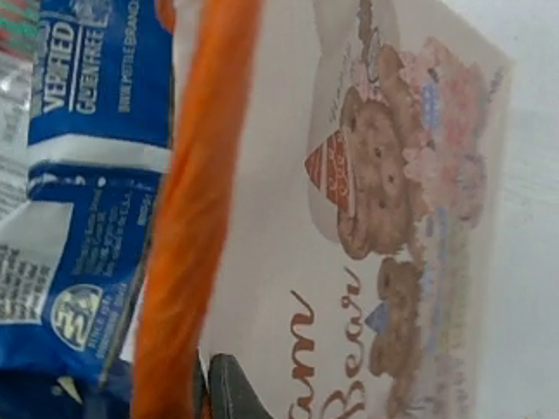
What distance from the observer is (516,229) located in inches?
16.01

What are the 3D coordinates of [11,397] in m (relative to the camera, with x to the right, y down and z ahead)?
(-0.081, 0.056, 0.194)

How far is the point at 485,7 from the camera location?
16.62 inches

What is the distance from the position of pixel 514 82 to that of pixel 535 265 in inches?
4.18

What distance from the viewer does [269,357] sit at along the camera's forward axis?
0.150 meters

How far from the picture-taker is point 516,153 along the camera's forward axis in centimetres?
41.1

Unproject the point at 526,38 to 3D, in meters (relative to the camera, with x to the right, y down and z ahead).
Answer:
(0.141, -0.097, 0.417)

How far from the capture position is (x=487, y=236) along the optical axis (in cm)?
40.5

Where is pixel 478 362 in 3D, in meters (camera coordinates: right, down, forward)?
(0.112, 0.087, 0.389)

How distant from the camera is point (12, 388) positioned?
194mm

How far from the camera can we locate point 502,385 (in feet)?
1.305

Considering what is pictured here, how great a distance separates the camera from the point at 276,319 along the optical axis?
6.04 inches

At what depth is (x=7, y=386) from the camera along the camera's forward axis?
0.194m
